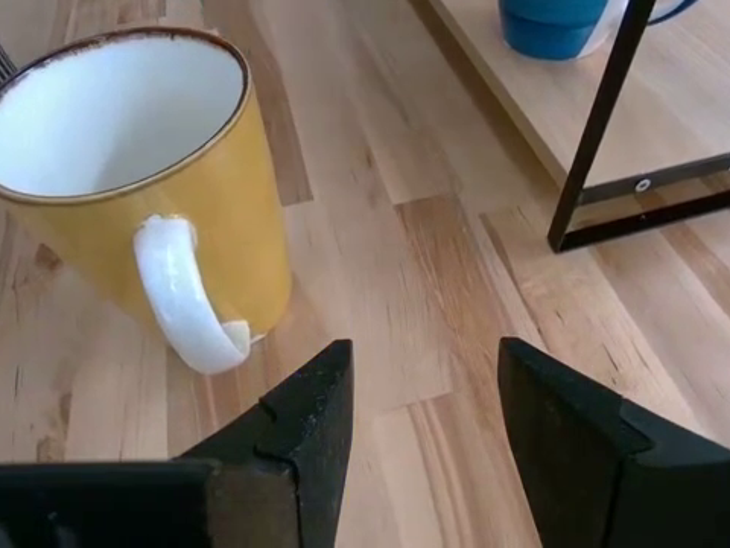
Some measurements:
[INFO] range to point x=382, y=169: 12.2 in.
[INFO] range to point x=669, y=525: 2.0 in.
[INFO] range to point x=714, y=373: 8.4 in.
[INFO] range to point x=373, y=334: 9.5 in.
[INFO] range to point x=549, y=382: 3.2 in.
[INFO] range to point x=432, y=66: 14.7 in.
